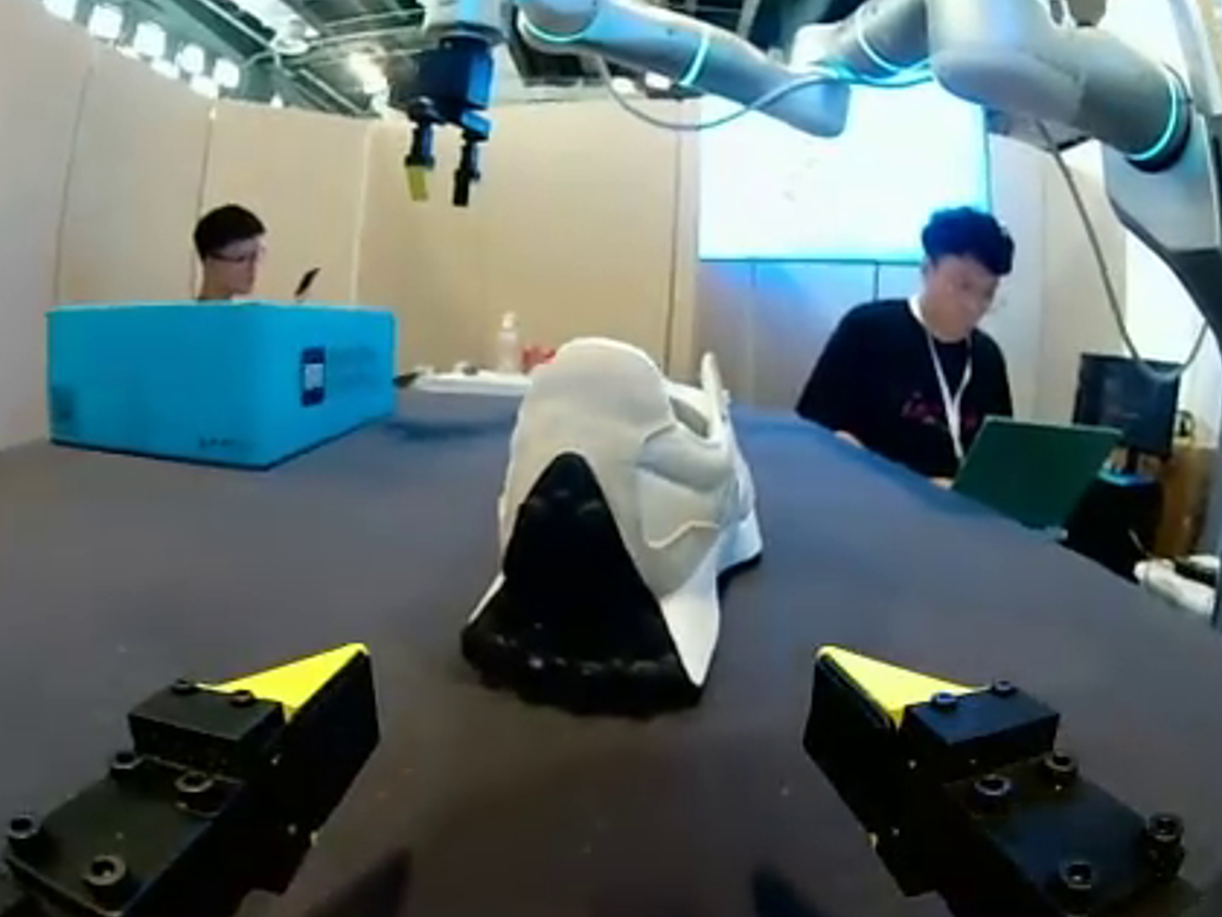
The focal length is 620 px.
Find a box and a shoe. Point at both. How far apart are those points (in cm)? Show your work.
Box: pixel (210, 382), depth ≈ 45.1 cm
Shoe: pixel (632, 505), depth ≈ 19.5 cm
Offset in the image plane ≈ 34.6 cm
Depth offset = 45.1 - 19.5 = 25.6 cm
Total distance = √(offset in the image plane² + depth offset²) = √(34.6² + 25.6²) = 43.0 cm
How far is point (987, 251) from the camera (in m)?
1.02
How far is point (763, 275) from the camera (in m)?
2.24
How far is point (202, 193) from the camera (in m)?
2.03
